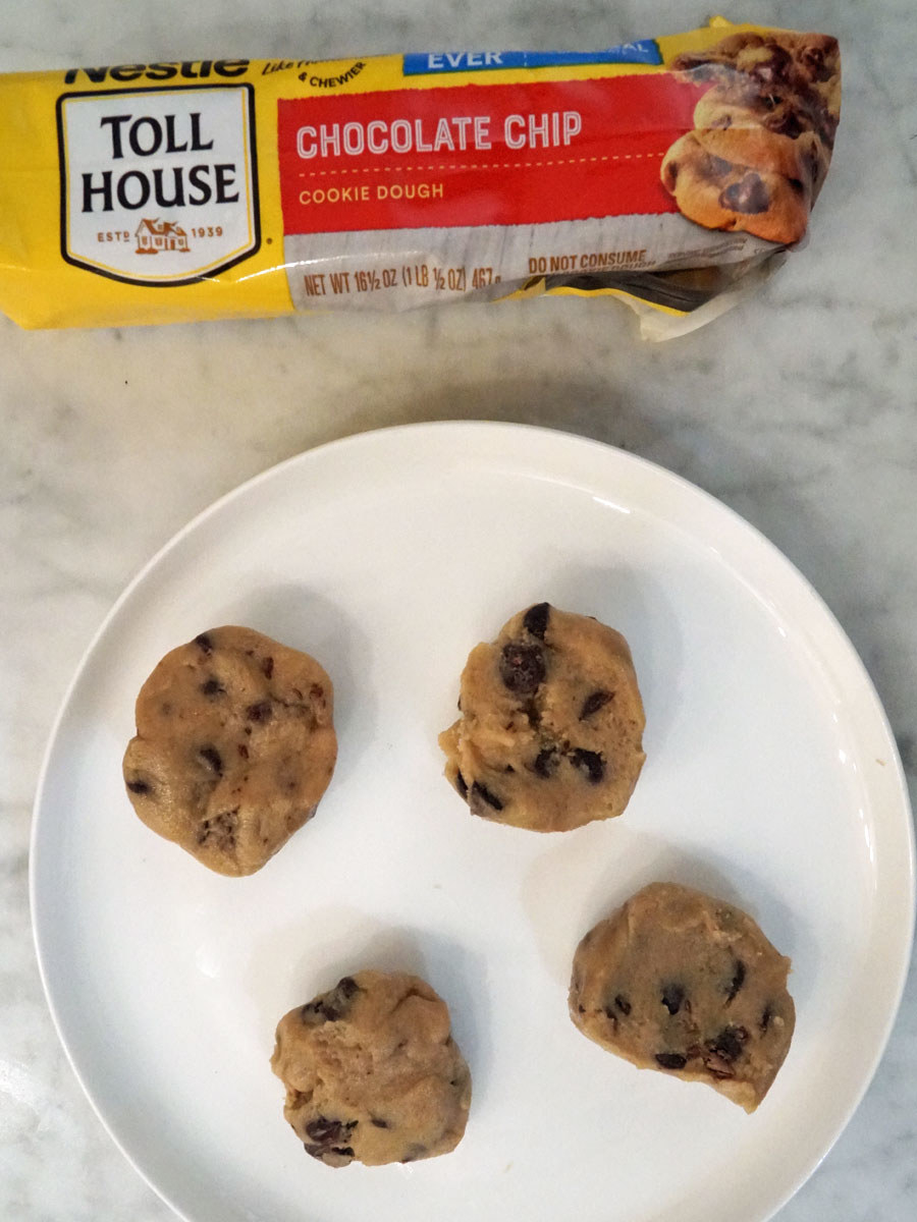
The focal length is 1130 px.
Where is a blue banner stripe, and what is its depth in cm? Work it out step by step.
Location: (528, 60)
Opposite edges: (403, 65), (658, 53)
Size in the image = √((658 - 403)² + (65 - 53)²) = 255 px
True size ≈ 5.9 cm
Depth = focal length × true size / size in the image = 1130 × 5.9 / 255 = 26.1 cm
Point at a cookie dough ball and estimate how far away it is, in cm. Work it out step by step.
Location: (231, 746)
Opposite edges: (204, 864), (258, 634)
Size in the image = √((258 - 204)² + (864 - 634)²) = 236 px
True size ≈ 5.7 cm
Depth = focal length × true size / size in the image = 1130 × 5.7 / 236 = 27.3 cm
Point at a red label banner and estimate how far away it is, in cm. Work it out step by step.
Location: (479, 153)
Opposite edges: (281, 167), (692, 127)
Size in the image = √((692 - 281)² + (167 - 127)²) = 413 px
True size ≈ 9.5 cm
Depth = focal length × true size / size in the image = 1130 × 9.5 / 413 = 26.0 cm
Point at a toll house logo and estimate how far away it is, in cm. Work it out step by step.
Location: (158, 182)
Opposite edges: (62, 189), (256, 172)
Size in the image = √((256 - 62)² + (189 - 172)²) = 195 px
True size ≈ 4.5 cm
Depth = focal length × true size / size in the image = 1130 × 4.5 / 195 = 26.1 cm
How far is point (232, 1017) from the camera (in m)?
0.294
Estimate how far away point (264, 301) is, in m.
0.270
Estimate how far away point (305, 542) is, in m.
0.292
